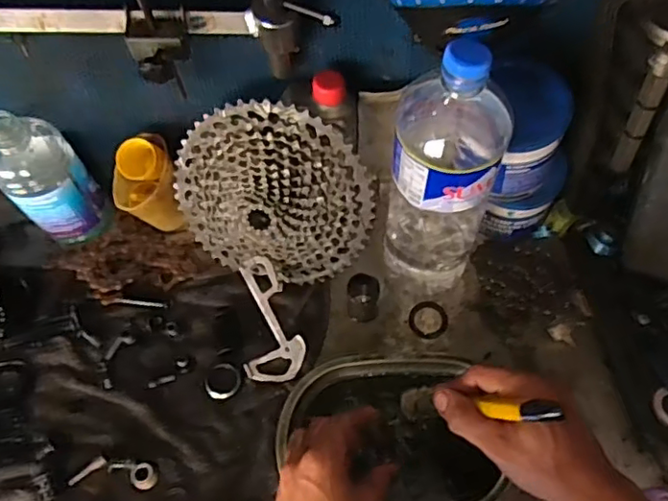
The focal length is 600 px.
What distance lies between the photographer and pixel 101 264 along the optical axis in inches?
25.41

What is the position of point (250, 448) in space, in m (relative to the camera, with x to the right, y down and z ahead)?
(-0.076, 0.185, 0.570)

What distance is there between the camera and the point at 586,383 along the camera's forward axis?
584 mm

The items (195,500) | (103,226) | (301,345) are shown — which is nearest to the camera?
(195,500)

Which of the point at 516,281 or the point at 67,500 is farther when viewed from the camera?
the point at 516,281

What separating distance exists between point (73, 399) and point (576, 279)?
520mm

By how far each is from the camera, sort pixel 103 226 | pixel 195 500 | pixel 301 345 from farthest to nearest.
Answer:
pixel 103 226 > pixel 301 345 > pixel 195 500

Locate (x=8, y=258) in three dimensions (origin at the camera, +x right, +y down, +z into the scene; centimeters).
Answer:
(-35.4, 0.8, 68.9)

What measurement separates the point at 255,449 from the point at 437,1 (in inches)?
16.60

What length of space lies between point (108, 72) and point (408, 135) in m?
0.312

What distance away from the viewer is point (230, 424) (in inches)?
22.85

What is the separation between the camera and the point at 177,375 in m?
0.598

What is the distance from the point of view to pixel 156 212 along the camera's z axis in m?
0.626

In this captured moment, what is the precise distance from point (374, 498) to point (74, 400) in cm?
31.3

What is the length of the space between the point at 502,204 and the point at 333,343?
8.76 inches

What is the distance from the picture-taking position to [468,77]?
383 millimetres

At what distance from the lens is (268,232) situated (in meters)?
0.569

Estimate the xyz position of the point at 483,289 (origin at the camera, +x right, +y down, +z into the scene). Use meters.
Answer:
(0.162, 0.042, 0.636)

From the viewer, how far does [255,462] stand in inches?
22.18

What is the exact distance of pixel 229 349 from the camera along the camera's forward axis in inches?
23.69

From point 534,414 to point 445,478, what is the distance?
163mm

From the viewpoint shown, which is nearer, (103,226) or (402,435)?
(402,435)

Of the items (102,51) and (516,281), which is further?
(516,281)
